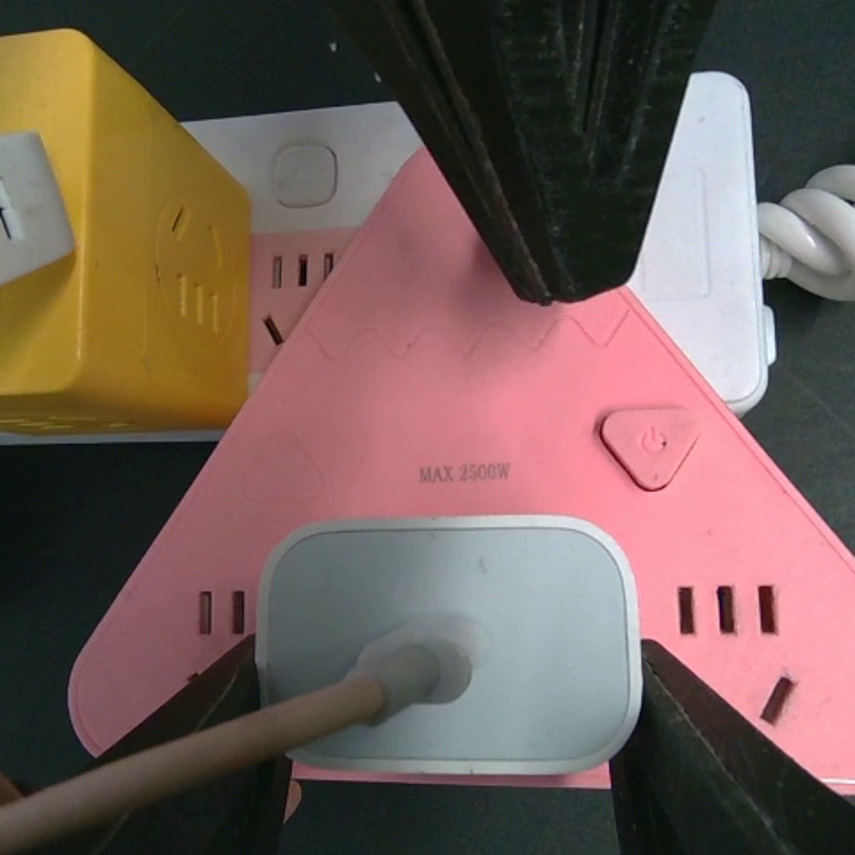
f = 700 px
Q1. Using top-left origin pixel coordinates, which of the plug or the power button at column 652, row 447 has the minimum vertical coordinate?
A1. the power button

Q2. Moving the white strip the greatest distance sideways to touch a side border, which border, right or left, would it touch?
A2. left

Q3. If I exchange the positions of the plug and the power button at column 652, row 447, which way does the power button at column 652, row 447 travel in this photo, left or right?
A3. left

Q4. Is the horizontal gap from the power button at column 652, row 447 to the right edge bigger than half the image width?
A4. no

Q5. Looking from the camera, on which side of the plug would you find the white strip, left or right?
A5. right

